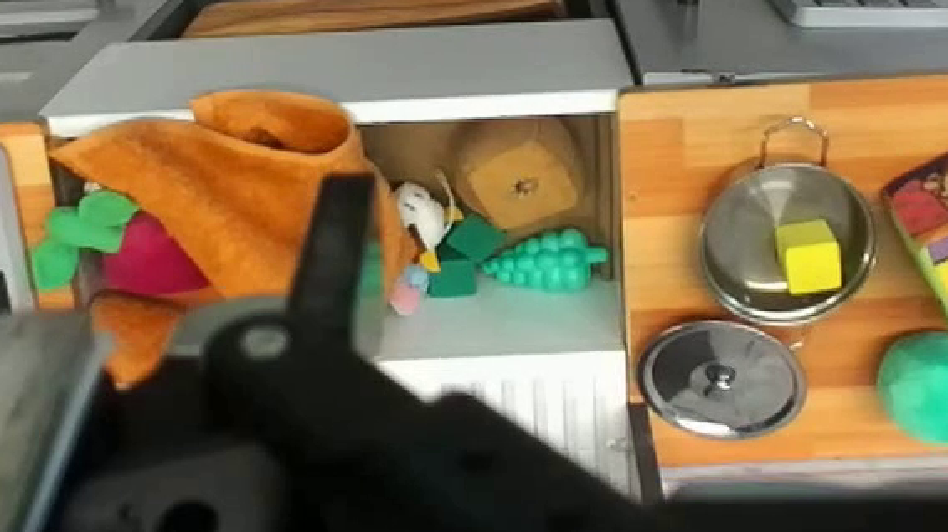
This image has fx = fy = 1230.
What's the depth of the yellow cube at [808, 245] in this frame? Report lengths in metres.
Close to 0.697 metres.
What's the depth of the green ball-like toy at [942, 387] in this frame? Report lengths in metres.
Close to 0.687 metres.
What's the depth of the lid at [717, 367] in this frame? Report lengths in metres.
Close to 0.740 metres.
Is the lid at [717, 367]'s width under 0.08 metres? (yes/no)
no
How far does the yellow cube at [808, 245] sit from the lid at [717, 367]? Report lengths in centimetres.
Somewhere around 10.0 centimetres.
